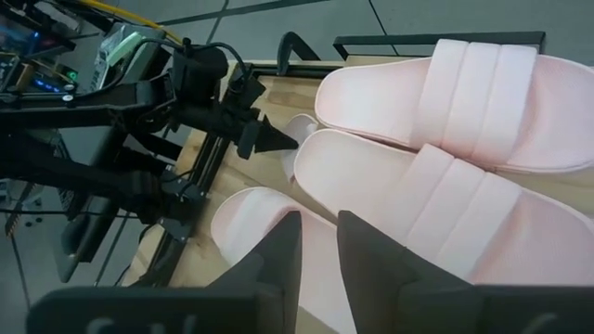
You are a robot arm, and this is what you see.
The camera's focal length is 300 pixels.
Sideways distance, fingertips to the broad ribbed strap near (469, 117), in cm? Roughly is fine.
The left/right gap between the gripper fingers and the broad ribbed strap near (469, 117) measures 12 cm to the right.
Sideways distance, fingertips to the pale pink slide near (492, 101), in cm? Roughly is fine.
The left/right gap between the gripper fingers and the pale pink slide near (492, 101) measures 13 cm to the right.
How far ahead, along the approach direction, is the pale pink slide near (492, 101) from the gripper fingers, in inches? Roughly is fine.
The gripper's remaining advance to be level with the pale pink slide near (492, 101) is 5 in.
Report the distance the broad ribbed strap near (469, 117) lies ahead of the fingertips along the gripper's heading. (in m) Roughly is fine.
In the gripper's forward direction, the gap from the tips to the broad ribbed strap near (469, 117) measures 0.13 m.
